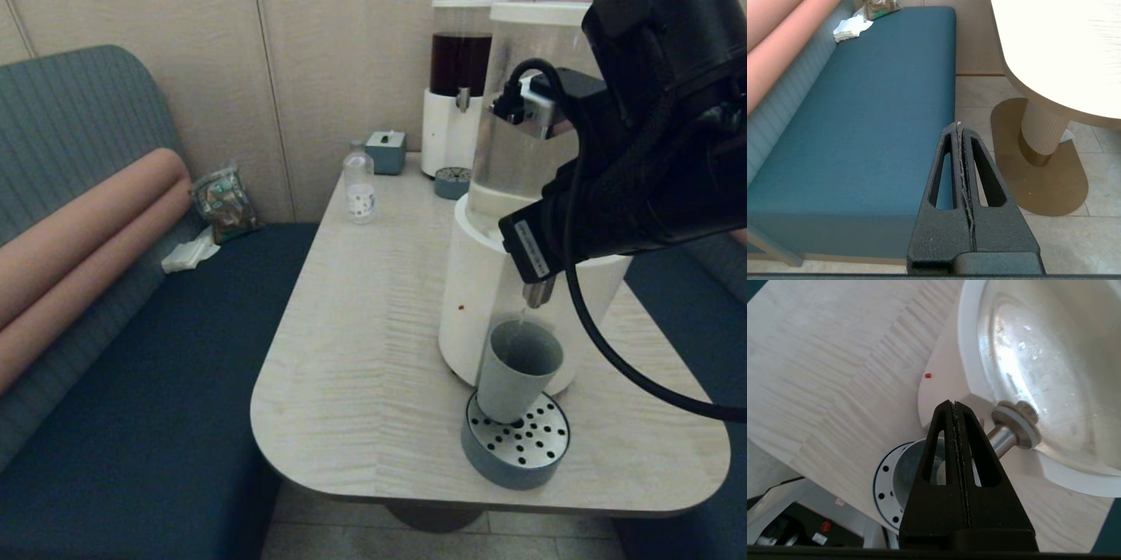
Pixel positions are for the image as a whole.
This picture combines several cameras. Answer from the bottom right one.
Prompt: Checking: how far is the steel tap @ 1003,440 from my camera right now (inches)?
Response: About 5.8 in

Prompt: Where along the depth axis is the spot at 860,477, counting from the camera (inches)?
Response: About 14.3 in

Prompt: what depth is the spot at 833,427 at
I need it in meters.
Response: About 0.366 m

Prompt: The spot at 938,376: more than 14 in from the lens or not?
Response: No

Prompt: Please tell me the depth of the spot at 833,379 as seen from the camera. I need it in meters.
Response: About 0.375 m

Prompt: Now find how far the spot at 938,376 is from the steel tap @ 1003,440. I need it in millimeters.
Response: About 101 mm

